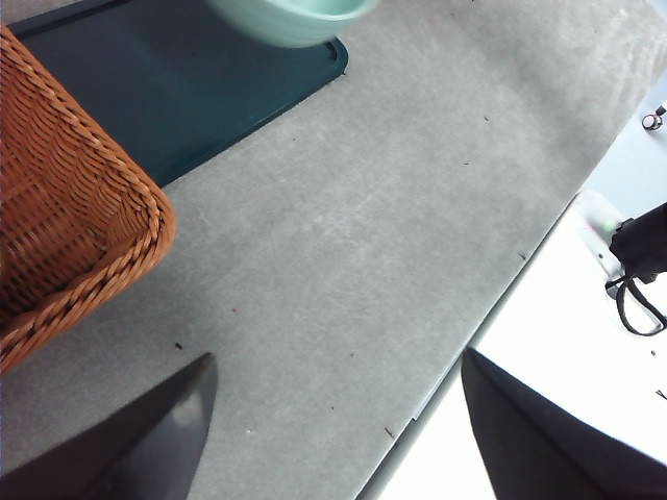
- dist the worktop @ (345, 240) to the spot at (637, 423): 308 millimetres
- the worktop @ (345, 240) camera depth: 390 millimetres
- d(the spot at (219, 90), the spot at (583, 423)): 382 millimetres
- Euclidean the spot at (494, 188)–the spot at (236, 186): 260 millimetres
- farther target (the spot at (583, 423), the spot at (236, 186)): the spot at (236, 186)
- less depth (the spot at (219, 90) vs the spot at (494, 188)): the spot at (219, 90)
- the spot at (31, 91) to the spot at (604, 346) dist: 495 millimetres
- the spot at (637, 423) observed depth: 423 millimetres
